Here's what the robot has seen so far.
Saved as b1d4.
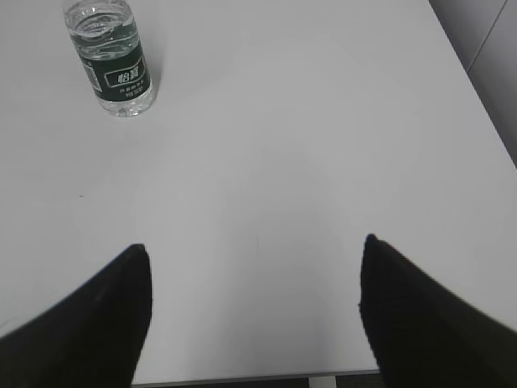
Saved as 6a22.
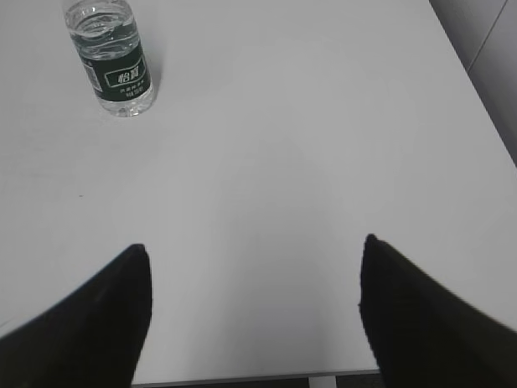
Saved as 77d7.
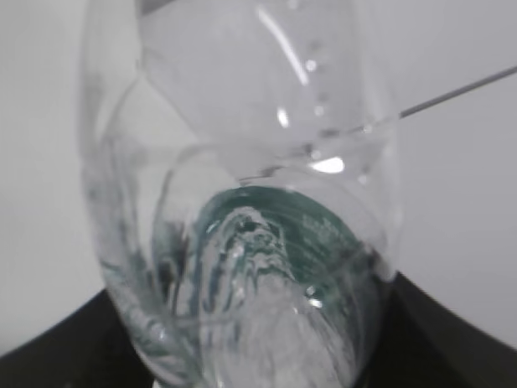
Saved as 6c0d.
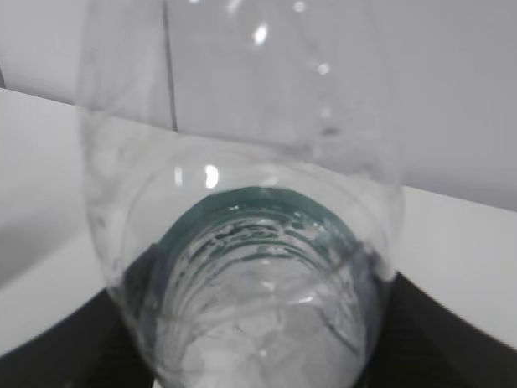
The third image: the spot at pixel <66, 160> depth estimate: 358 millimeters
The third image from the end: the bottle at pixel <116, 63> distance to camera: 382 millimeters
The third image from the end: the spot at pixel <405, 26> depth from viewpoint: 552 millimeters
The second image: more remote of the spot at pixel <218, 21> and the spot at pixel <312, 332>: The spot at pixel <218, 21>
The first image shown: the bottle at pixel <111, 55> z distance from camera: 375 millimeters
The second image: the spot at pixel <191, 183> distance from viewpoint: 403 millimeters
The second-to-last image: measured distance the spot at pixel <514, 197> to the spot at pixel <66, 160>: 367 millimeters
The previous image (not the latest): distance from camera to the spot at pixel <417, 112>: 331 millimeters
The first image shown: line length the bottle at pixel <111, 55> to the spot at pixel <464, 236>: 361 millimeters
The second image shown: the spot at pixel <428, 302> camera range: 86 millimeters
